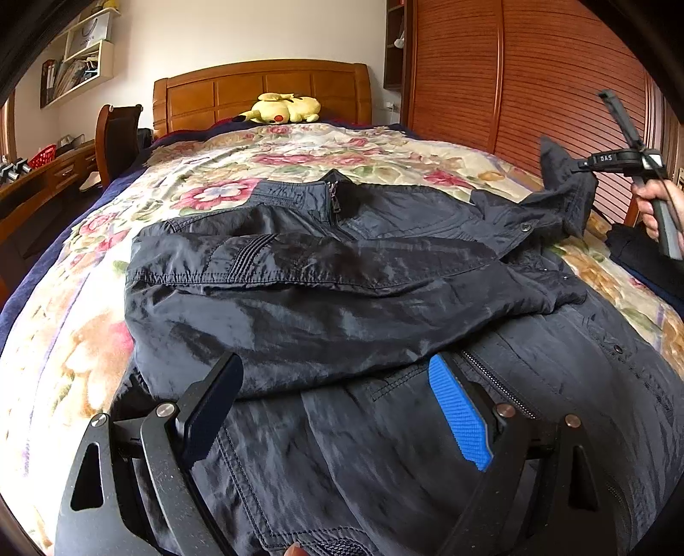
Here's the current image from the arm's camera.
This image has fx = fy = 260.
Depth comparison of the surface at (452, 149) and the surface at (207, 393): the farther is the surface at (452, 149).
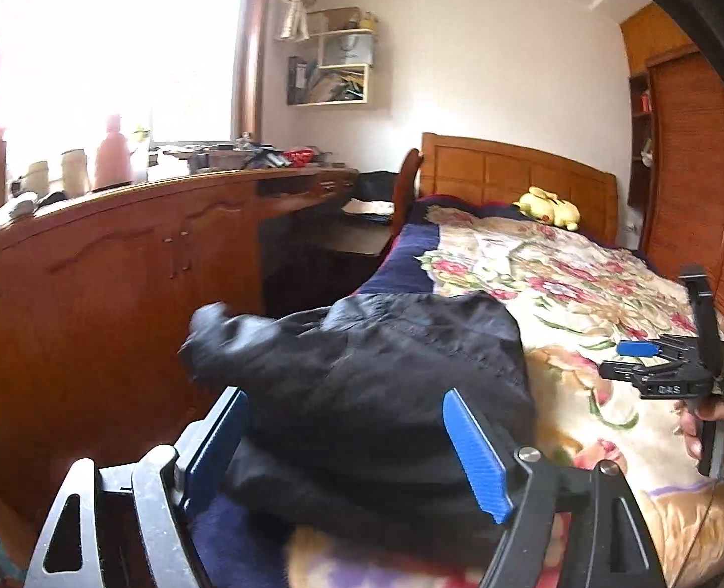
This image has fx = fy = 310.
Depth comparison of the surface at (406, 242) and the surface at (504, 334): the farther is the surface at (406, 242).
